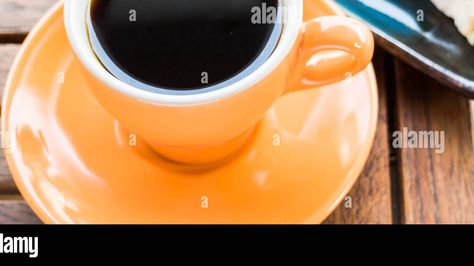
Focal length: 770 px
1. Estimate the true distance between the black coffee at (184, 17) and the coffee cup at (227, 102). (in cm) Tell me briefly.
Straight-line distance, the black coffee at (184, 17) to the coffee cup at (227, 102): 4.0 cm.
